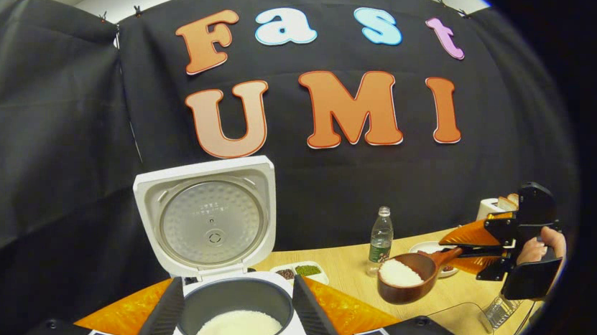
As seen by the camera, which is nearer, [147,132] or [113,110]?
[113,110]

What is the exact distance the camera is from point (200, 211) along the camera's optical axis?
34.9 centimetres

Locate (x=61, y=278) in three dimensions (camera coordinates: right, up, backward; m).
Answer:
(-0.632, -0.350, -0.295)

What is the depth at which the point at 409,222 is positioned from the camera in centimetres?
86.7

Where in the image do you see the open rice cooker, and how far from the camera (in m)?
[235, 328], 0.338 m

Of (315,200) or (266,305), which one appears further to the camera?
(315,200)

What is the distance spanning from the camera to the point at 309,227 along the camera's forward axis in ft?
2.90

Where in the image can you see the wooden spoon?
(411, 273)

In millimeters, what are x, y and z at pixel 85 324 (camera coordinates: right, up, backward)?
(-89, -81, -43)

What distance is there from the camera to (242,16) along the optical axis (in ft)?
2.39

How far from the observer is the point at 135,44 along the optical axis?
71.5 centimetres

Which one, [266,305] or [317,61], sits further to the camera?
[317,61]

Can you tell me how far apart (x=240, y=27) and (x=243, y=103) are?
1.240 feet

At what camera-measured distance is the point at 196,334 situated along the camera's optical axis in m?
0.29

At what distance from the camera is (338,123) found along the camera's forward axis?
806 millimetres

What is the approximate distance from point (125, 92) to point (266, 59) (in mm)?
634

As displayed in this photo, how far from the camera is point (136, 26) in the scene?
700 mm

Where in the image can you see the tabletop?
(442,300)

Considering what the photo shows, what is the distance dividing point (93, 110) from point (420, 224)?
1.39 m

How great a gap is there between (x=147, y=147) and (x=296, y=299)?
0.96 metres
